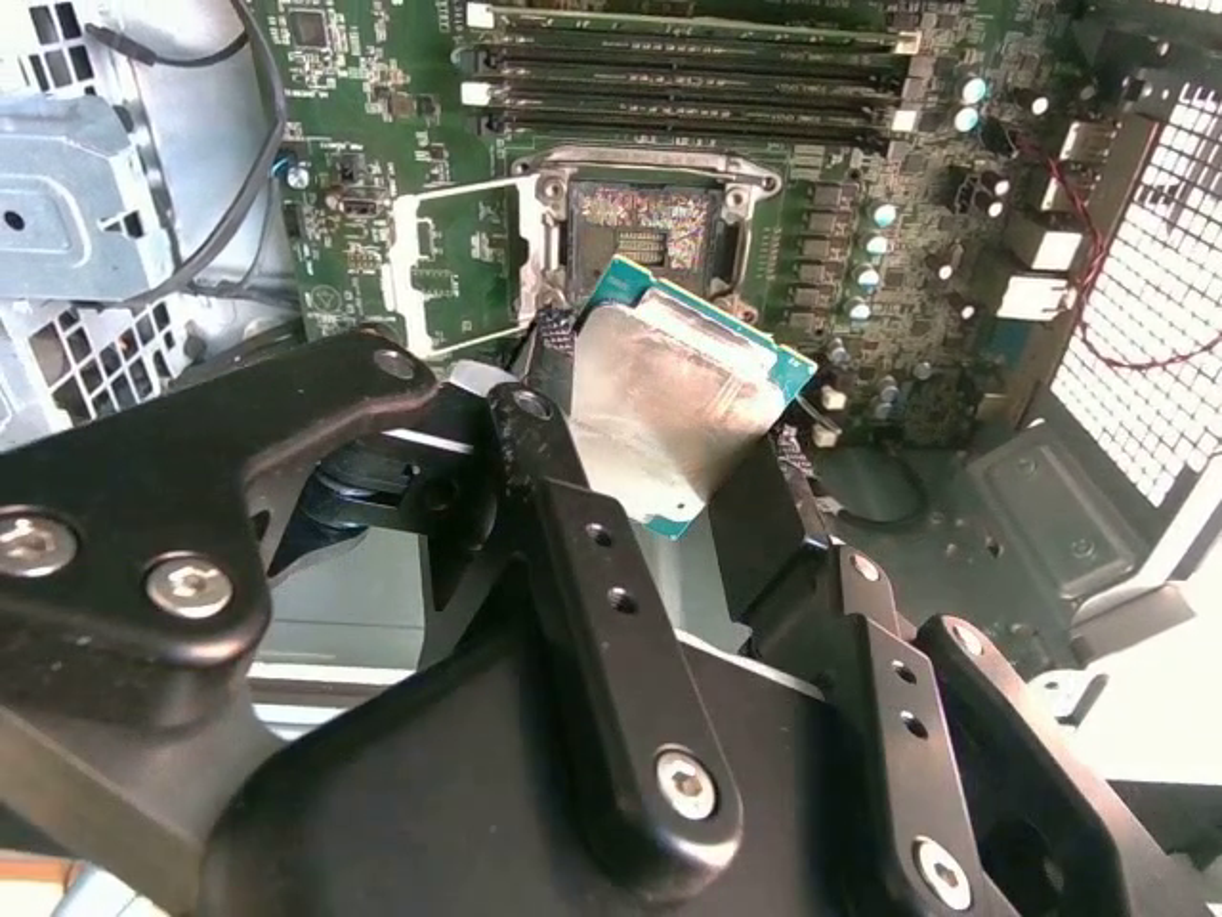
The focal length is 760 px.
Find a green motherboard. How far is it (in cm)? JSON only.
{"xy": [791, 157], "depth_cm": 28.3}
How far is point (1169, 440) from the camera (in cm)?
23.3
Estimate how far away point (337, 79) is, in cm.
27.1
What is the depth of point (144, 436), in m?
0.07
